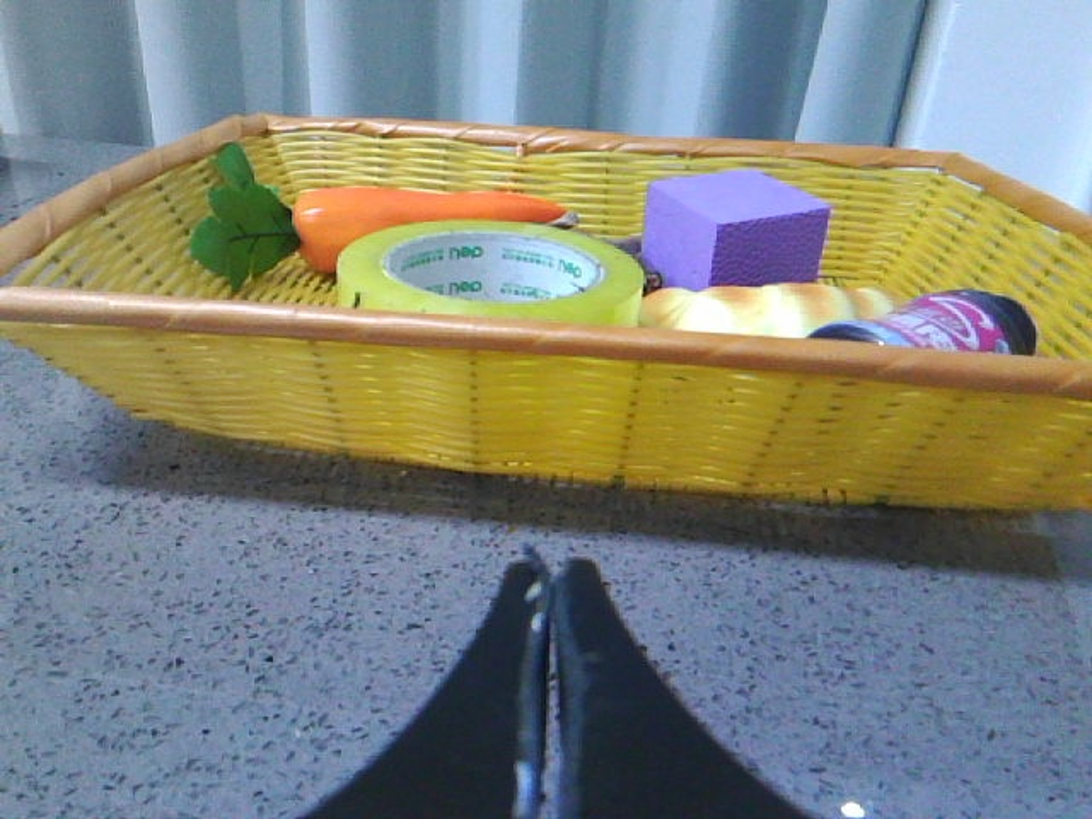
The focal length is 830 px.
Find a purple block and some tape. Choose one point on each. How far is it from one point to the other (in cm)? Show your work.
Purple block: at (734, 226), depth ≈ 35.8 cm
Tape: at (464, 268), depth ≈ 34.5 cm
Gap in the image plane ≈ 11.6 cm
Depth gap = 35.8 - 34.5 = 1.3 cm
Total distance = √(gap in the image plane² + depth gap²) = √(11.6² + 1.3²) = 11.7 cm
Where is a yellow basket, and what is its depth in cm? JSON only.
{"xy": [836, 422], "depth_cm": 23.4}
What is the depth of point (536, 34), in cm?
61.9
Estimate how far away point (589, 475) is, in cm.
26.9
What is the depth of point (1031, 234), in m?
0.369
